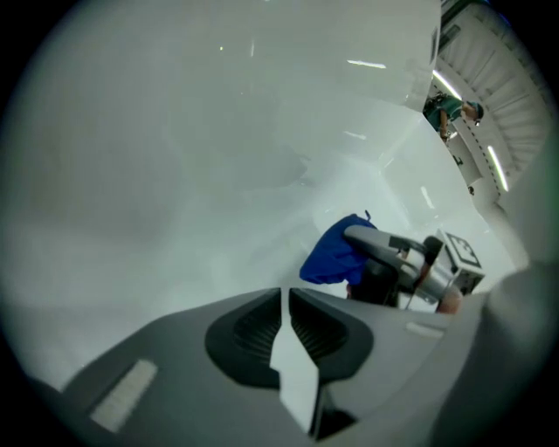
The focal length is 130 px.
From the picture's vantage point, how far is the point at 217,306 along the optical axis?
0.067 metres

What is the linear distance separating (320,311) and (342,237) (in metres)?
0.134

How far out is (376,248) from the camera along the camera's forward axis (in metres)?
0.135

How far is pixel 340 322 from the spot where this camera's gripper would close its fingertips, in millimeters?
59

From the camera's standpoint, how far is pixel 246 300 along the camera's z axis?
79 millimetres

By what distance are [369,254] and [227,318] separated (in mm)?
161

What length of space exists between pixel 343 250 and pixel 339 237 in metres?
0.024

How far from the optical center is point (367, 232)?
0.506ft

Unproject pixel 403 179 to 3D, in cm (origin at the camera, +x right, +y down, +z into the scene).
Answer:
(63.1, -23.8, 53.3)

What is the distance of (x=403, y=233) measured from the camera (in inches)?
19.29

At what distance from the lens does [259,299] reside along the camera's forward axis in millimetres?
81

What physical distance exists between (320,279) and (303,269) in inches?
1.07

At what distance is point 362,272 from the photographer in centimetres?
15.5

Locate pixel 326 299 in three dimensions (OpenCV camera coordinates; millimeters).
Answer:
(29, 50, 79)

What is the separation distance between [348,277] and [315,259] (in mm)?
48

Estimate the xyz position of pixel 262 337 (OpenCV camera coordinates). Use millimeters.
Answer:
(-14, 80, 76)

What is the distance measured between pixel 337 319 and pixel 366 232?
0.435 feet

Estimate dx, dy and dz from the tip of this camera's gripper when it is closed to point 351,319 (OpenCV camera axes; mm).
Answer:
(27, -6, -56)

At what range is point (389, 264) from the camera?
12.5 cm

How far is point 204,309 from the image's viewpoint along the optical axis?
63mm
